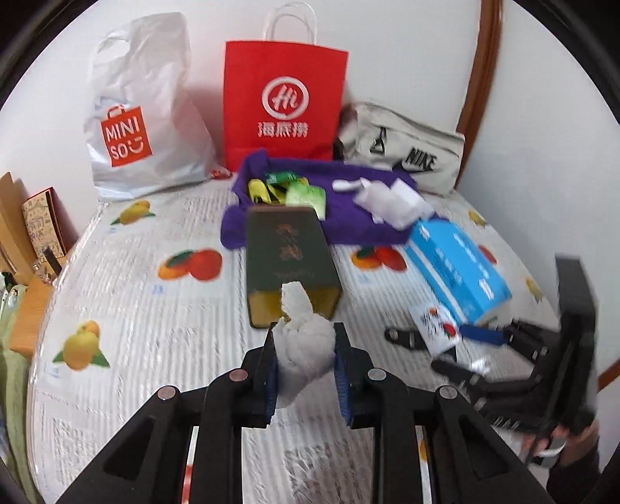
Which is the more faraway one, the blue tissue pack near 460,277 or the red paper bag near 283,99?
the red paper bag
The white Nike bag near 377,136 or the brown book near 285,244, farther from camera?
the white Nike bag
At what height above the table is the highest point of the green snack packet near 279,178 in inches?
roughly 2.1 inches
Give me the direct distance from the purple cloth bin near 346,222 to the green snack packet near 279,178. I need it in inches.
roughly 4.9 inches
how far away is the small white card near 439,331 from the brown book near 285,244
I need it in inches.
roughly 7.8 inches
